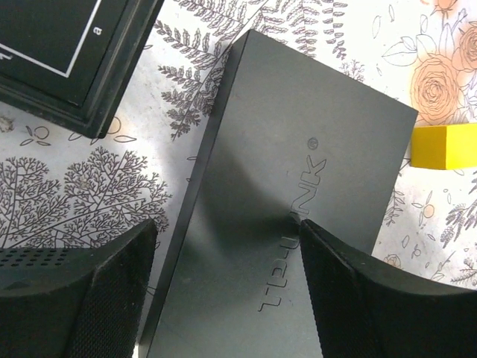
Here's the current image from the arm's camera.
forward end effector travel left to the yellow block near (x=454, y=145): 0.047 metres
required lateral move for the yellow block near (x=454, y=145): Right
